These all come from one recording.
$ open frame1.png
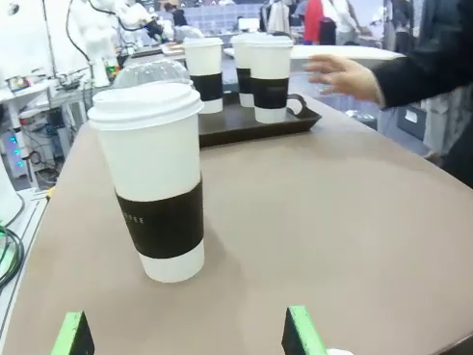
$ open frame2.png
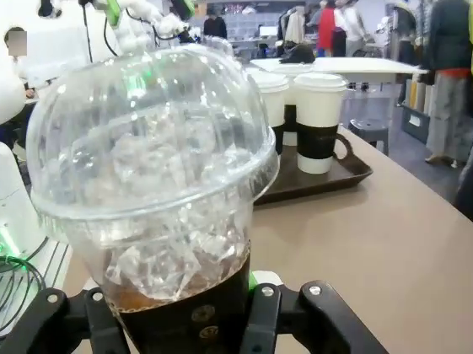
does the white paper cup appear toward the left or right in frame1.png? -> left
